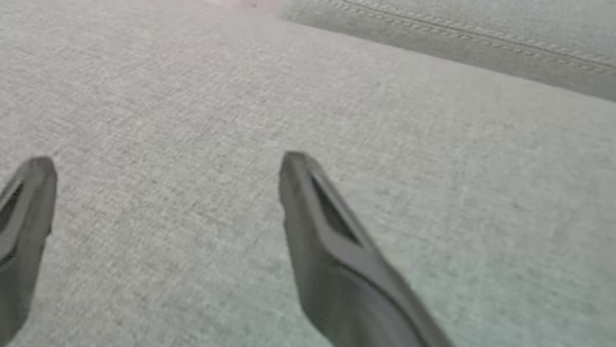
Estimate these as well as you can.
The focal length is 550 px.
> How far apart, point to point, are the spot at [513, 25] and the spot at [279, 93] in inches?
roughly 11 inches
> How far apart, point to point, are the spot at [277, 45] and the spot at [341, 181] in inches?
roughly 4 inches
> How far apart, point to point, are the spot at [6, 12] and the spot at [192, 283] in inches?
roughly 7 inches
> Which lies at a shorter distance from the camera: the spot at [513, 25] or the spot at [192, 283]?
the spot at [192, 283]
> Please report the distance between the lens and the spot at [279, 93]. Answer in inches.
roughly 8 inches
> How far away from the viewer does the spot at [544, 345] sit in inches?
roughly 5 inches
